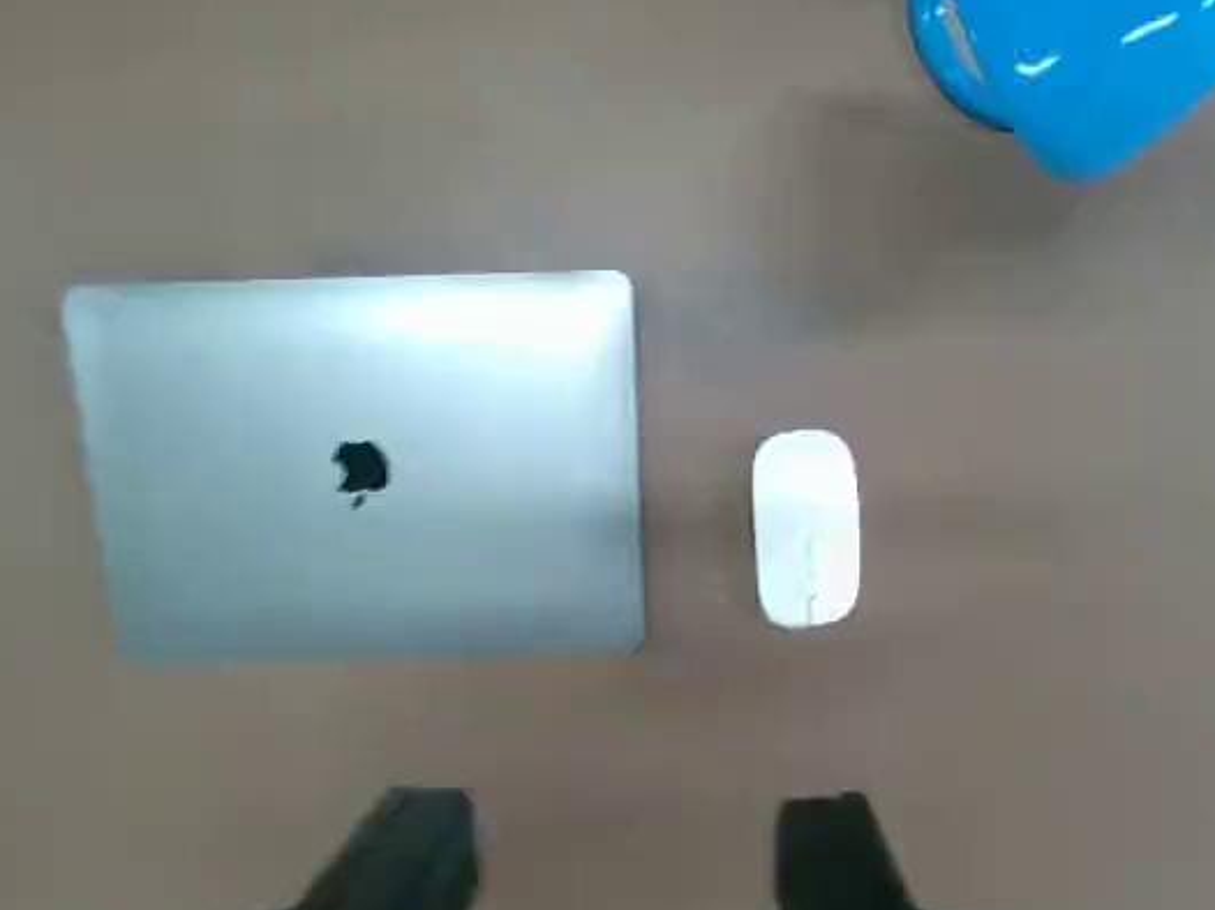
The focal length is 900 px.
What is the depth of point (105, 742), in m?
0.526
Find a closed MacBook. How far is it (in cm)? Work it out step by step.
Location: (352, 467)
Opposite edges: (89, 474), (637, 461)
Size in the image = √((637 − 89)² + (474 − 461)²) = 548 px
Physical size ≈ 30.4 cm
Depth = focal length × physical size ÷ size in the image = 900 × 30.4 ÷ 548 = 49.9 cm
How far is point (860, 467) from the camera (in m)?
0.508
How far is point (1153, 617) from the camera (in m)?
0.529
